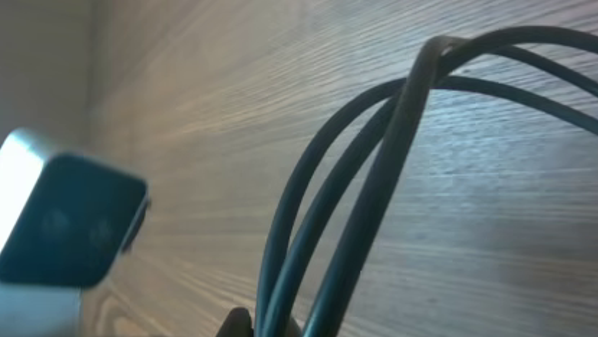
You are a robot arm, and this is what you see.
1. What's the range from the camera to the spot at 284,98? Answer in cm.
It's roughly 32.4 centimeters from the lens.
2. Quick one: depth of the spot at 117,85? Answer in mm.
Somewhere near 653 millimeters.
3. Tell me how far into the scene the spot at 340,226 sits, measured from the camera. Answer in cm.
Depth: 25.3 centimeters.
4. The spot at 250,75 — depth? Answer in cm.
Its depth is about 36.1 centimeters.
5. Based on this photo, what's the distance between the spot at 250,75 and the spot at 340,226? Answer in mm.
About 161 millimeters.
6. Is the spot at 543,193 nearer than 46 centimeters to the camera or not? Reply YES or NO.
YES
